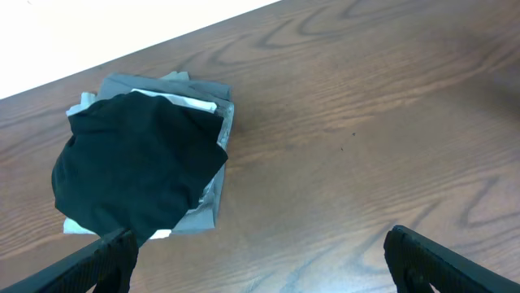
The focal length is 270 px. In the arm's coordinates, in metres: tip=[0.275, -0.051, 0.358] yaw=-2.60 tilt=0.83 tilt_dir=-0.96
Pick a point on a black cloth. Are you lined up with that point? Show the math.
Black cloth: pixel (141, 159)
Spot straight below the gripper: (275, 247)
Gap right in the image ~ -0.161 m
Gap up in the image ~ 0.098 m
Image right, in the arm's axes = (cos(yaw), sin(yaw)) = (cos(-2.60), sin(-2.60)) = (-0.857, -0.516)
Image up, in the arm's axes = (-sin(yaw), cos(yaw)) = (0.516, -0.857)
Move = gap right * image right + gap up * image up = -0.161 * (-0.857, -0.516) + 0.098 * (0.516, -0.857) = (0.189, -0.001) m
New position = tip + move = (0.275, -0.051) + (0.189, -0.001) = (0.464, -0.052) m
Distance to move = sqrt(0.189**2 + (-0.001)**2) = 0.189 m
Lined up (within 0.02 m)? 0.189 >= 0.02, so no
